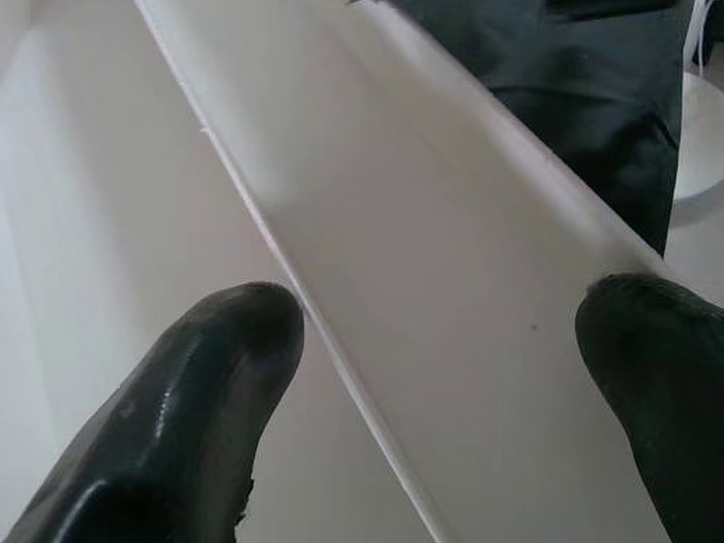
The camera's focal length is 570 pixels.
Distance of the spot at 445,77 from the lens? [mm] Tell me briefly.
Somewhere near 154 millimeters.
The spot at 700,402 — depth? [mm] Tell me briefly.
About 66 millimeters.
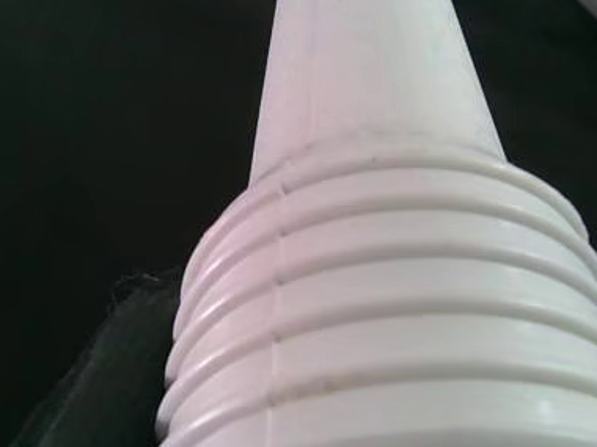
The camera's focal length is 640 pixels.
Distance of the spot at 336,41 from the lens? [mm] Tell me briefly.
Somewhere near 87 millimeters.
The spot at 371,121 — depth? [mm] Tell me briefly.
About 71 millimeters.
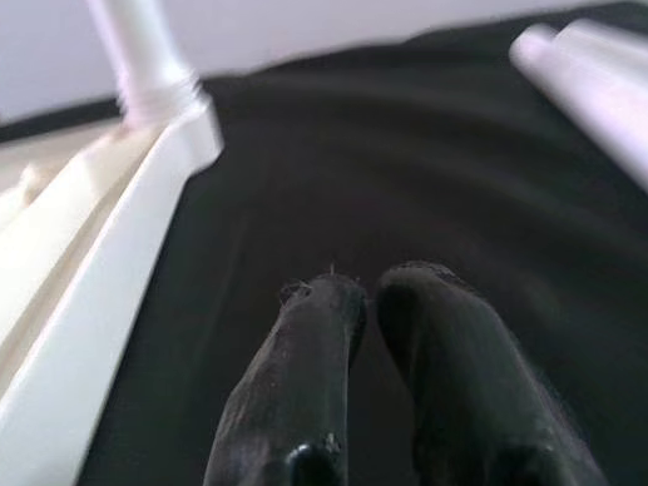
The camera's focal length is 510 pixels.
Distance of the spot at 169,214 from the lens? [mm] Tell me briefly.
Somewhere near 307 millimeters.
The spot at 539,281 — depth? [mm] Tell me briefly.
About 210 millimeters.
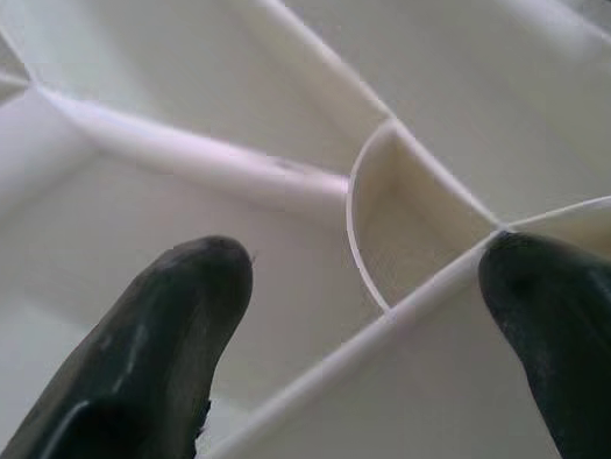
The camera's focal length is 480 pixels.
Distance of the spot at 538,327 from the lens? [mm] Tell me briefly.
Somewhere near 76 millimeters.
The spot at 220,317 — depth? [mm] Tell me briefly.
About 94 millimeters.
